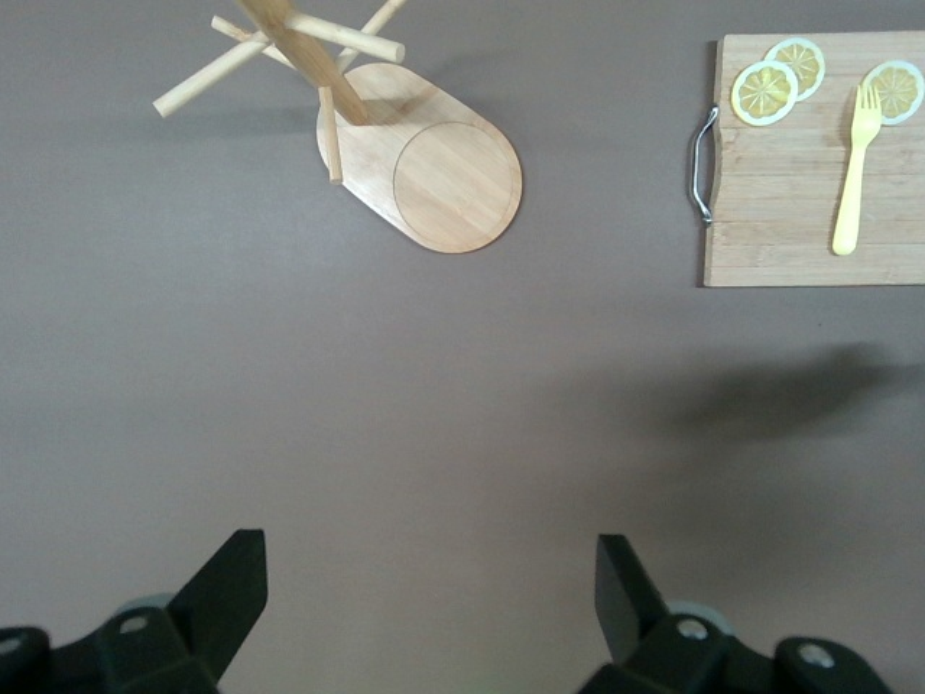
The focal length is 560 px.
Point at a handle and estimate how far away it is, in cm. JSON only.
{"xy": [849, 210], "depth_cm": 54.8}
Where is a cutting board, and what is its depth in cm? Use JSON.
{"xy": [778, 177], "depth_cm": 54.9}
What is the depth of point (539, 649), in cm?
65.8
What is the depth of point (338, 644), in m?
0.659
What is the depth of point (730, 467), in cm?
61.9
